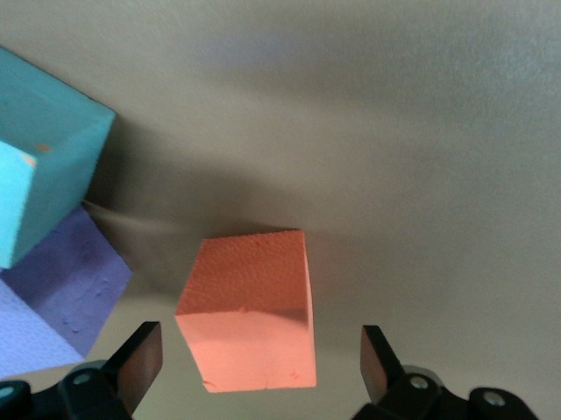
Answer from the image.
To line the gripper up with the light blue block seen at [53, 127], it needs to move 0.078 m left.
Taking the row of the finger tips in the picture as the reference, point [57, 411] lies below it.
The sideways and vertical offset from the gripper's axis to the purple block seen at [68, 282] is 0.097 m left and 0.027 m up.
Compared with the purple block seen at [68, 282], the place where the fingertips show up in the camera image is lower.
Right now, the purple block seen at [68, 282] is 0.101 m from the gripper tips.
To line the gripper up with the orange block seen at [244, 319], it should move 0.007 m left and 0.016 m up.
